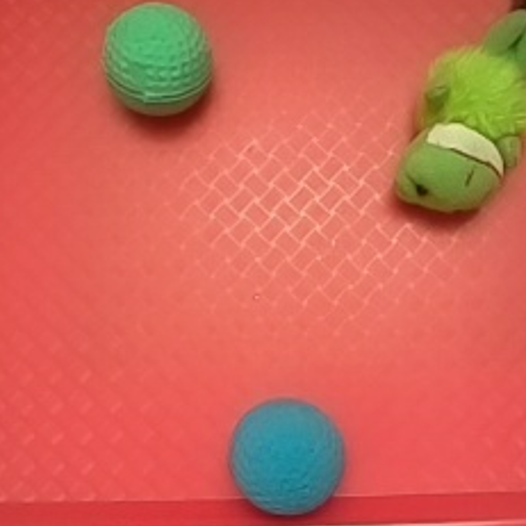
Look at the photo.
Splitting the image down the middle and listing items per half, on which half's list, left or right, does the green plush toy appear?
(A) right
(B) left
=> A
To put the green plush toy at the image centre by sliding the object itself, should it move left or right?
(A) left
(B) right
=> A
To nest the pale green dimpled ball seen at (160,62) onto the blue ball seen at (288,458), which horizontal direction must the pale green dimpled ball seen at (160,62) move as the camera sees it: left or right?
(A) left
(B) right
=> B
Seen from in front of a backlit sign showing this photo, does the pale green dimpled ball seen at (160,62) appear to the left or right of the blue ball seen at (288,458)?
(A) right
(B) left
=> B
